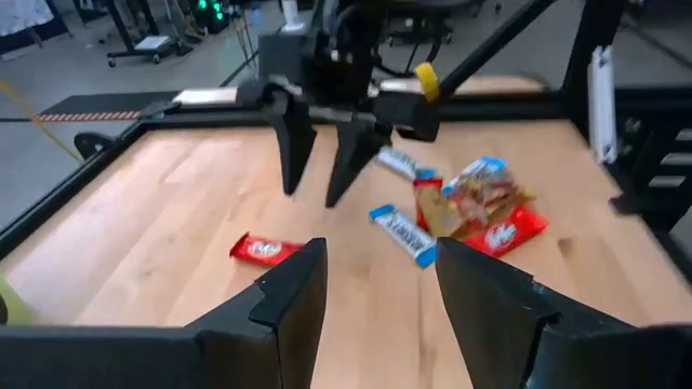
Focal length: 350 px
Euclidean distance to the red candy bar at [520, 227] from fingertips: 30.3 centimeters.
